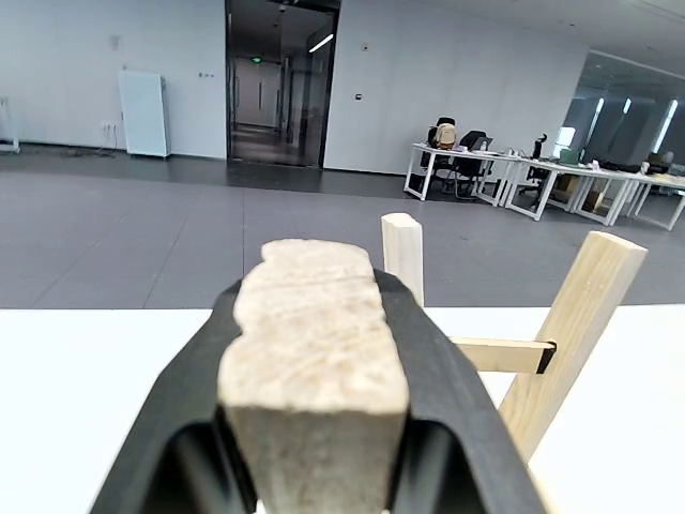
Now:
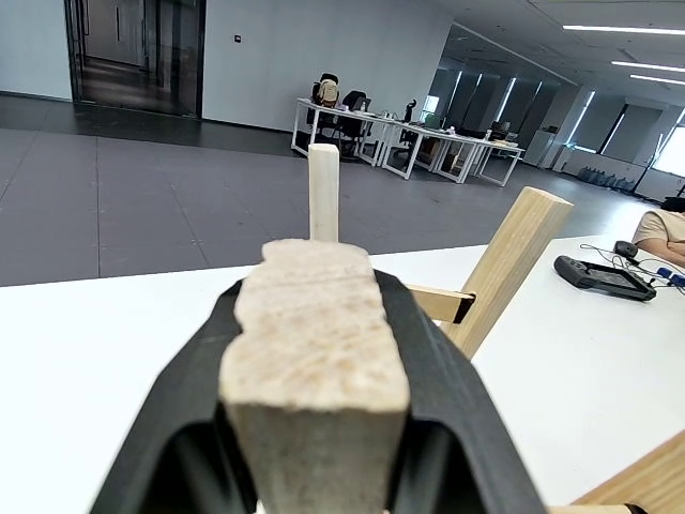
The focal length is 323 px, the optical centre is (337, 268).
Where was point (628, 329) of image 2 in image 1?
out of view
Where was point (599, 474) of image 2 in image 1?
out of view
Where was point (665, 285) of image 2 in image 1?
out of view
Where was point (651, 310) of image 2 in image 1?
out of view
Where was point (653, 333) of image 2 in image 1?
out of view
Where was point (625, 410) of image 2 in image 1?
out of view
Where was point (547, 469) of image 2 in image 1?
out of view
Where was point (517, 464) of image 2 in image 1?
on the gripper
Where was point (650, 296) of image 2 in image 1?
out of view
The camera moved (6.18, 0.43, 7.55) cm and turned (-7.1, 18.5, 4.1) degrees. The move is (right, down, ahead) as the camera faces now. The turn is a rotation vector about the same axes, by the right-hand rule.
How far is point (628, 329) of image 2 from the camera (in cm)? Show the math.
In image 1: out of view, so can't triangulate
Estimated depth ≈ 59.6 cm
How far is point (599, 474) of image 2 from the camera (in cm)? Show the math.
In image 1: out of view, so can't triangulate
Estimated depth ≈ 31.2 cm
